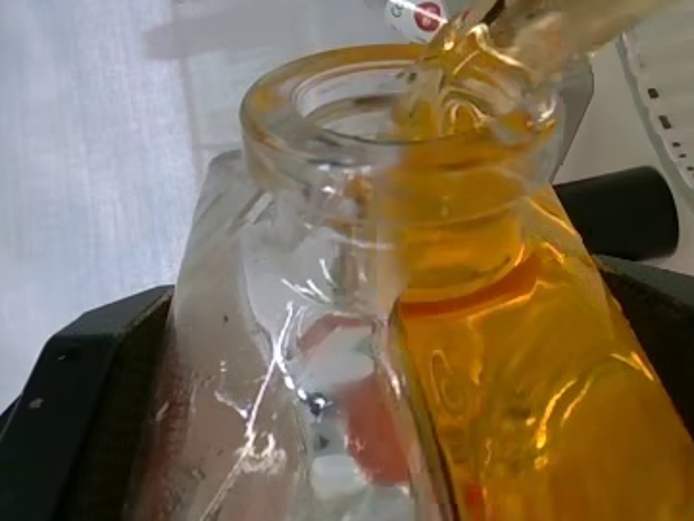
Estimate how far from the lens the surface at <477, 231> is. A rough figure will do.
8 cm

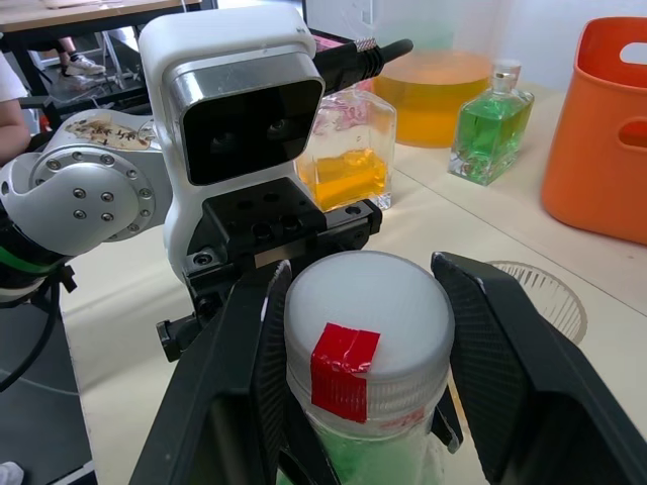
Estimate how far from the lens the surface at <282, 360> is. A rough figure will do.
8 cm

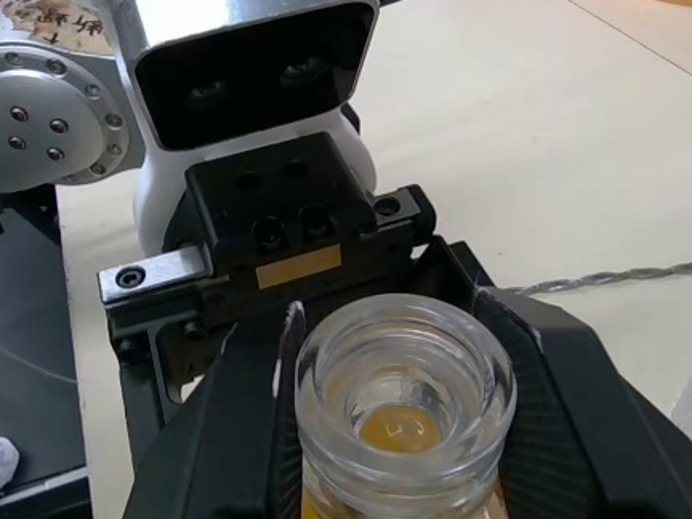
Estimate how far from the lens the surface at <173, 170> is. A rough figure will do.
14 cm

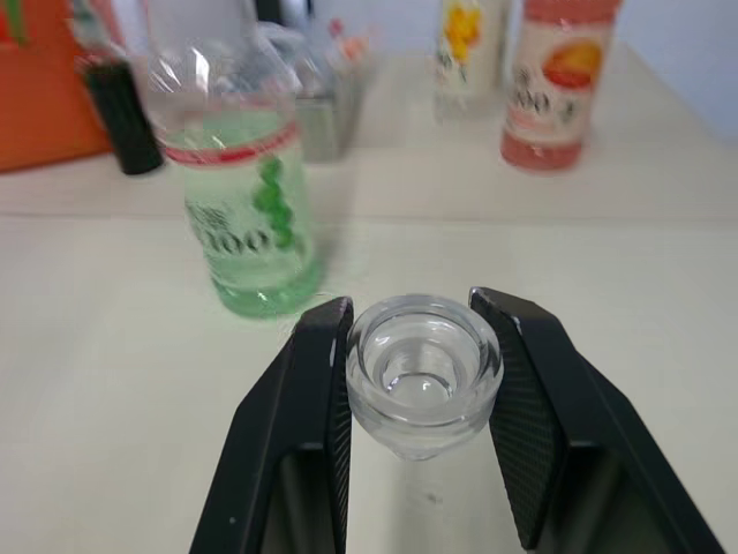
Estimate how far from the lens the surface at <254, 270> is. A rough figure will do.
24 cm

